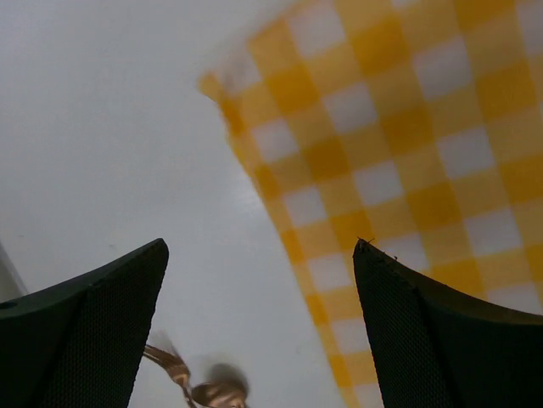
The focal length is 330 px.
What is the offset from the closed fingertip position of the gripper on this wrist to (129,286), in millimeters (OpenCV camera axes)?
(-41, 10, -39)

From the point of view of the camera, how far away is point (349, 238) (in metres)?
0.232

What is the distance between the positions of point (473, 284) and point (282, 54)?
191 millimetres

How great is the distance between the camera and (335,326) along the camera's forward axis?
25.0cm

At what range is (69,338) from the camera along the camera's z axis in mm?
79

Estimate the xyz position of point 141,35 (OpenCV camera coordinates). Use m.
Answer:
(-0.098, -0.128, 0.247)

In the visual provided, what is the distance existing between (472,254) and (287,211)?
0.404 ft

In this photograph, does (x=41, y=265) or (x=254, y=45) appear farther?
(x=41, y=265)

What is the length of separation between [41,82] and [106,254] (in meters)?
0.165

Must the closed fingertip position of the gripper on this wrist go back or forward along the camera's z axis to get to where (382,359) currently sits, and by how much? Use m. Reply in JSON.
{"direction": "back", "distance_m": 0.039}

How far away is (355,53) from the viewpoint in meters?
0.195

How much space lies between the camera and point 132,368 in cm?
11.4

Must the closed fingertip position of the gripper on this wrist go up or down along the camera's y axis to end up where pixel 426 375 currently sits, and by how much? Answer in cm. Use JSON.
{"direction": "down", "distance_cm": 2.4}

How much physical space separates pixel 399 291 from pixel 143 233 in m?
0.253

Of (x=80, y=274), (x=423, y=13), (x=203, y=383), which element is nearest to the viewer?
(x=423, y=13)

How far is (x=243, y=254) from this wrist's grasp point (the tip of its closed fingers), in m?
0.123

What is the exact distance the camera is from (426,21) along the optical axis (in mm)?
179

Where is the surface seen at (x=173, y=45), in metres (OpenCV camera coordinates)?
(-0.071, -0.117, 0.241)

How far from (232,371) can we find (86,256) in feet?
0.602

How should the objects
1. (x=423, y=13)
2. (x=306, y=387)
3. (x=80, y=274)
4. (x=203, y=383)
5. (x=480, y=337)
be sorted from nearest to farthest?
1. (x=480, y=337)
2. (x=423, y=13)
3. (x=306, y=387)
4. (x=203, y=383)
5. (x=80, y=274)

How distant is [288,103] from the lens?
0.707 feet

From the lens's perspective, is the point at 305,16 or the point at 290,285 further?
the point at 290,285

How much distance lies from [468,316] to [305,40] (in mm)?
186

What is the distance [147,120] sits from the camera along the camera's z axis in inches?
10.45

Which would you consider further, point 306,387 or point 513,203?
point 306,387

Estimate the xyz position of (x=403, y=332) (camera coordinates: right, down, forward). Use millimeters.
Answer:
(37, 35, 92)

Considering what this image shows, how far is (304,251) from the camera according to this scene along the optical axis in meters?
0.245
